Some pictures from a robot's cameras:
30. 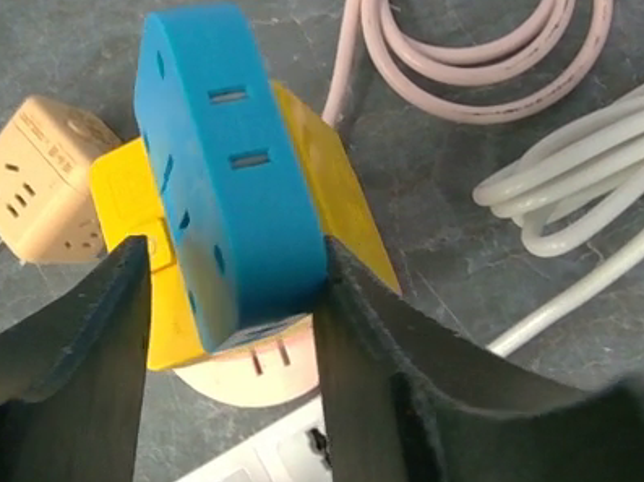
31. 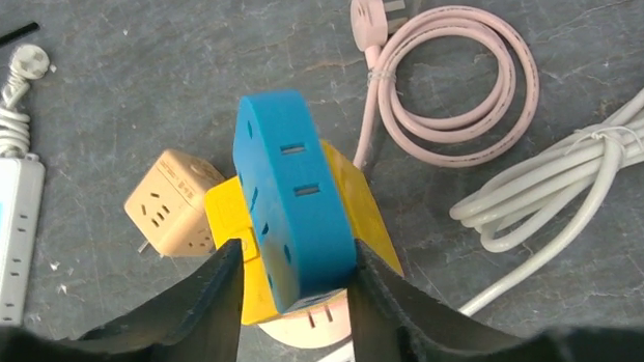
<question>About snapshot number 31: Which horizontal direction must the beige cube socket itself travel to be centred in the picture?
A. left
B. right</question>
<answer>B</answer>
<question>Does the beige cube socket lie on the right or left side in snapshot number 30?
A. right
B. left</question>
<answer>B</answer>
